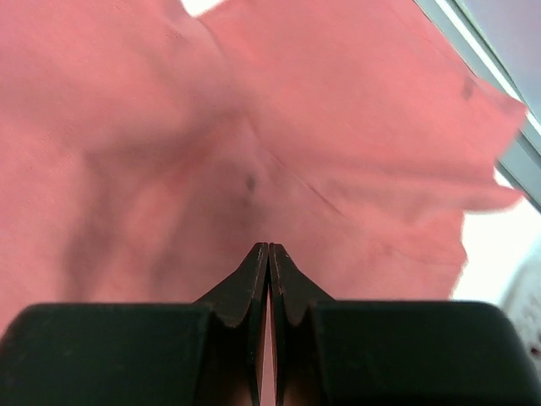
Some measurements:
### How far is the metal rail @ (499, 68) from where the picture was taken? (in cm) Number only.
20.9

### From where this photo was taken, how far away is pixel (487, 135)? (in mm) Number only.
214

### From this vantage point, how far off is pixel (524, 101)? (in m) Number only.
0.225

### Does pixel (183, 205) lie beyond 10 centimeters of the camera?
Yes

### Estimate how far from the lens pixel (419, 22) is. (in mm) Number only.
180

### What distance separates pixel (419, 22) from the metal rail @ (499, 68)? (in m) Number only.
0.071

